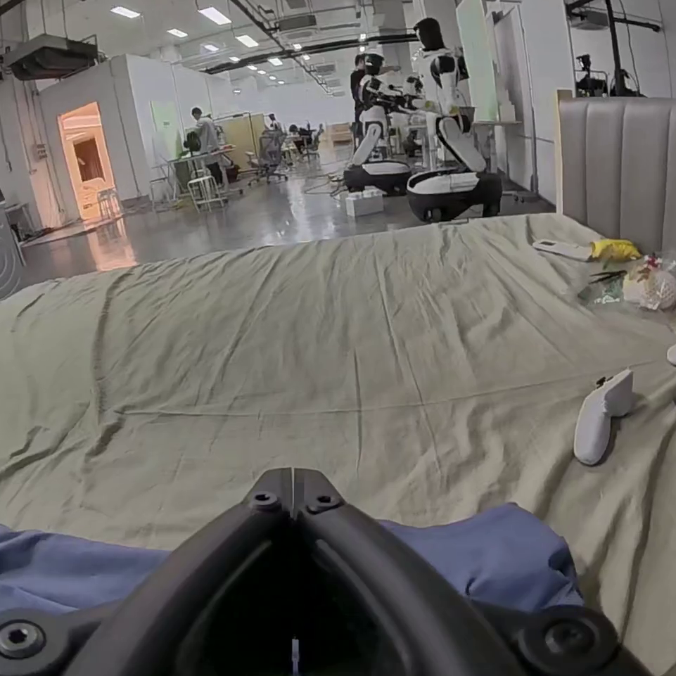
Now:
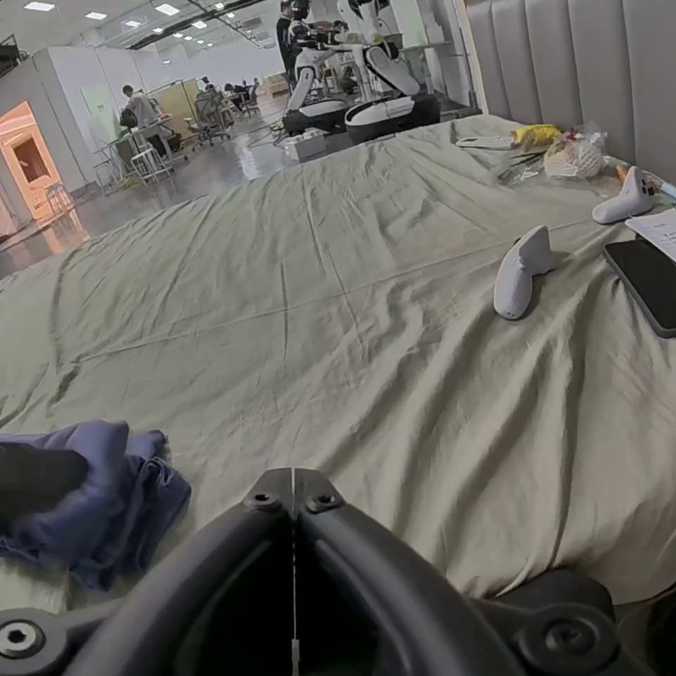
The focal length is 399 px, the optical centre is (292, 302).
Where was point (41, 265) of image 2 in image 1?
[86, 279]
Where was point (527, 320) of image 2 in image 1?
[602, 468]
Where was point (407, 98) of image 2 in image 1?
[472, 174]
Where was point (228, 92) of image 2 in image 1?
[292, 133]
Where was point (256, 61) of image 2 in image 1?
[323, 107]
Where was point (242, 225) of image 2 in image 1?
[310, 294]
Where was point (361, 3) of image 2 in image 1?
[443, 72]
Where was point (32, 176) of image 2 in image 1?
[87, 176]
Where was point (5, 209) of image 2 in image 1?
[55, 202]
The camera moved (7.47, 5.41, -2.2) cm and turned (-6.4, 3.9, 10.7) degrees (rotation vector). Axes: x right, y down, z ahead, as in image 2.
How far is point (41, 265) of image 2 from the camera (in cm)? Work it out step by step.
Match in image 1: (86, 279)
Lens distortion: too large to triangulate
Depth ≈ 119.6 cm
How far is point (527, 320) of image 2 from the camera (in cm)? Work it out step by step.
Match in image 1: (602, 468)
Lens distortion: too large to triangulate
Depth ≈ 34.8 cm
